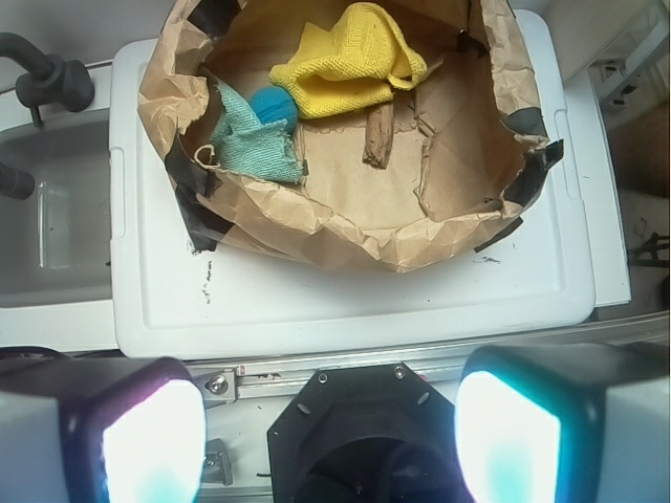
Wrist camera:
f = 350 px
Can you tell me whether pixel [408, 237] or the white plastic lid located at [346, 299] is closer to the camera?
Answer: pixel [408, 237]
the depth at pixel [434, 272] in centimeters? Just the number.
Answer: 28.9
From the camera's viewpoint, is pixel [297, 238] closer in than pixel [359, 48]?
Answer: Yes
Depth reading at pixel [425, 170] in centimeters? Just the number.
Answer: 29.4
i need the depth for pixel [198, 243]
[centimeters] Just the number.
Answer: 29.0
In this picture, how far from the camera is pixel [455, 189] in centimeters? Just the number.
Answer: 29.1
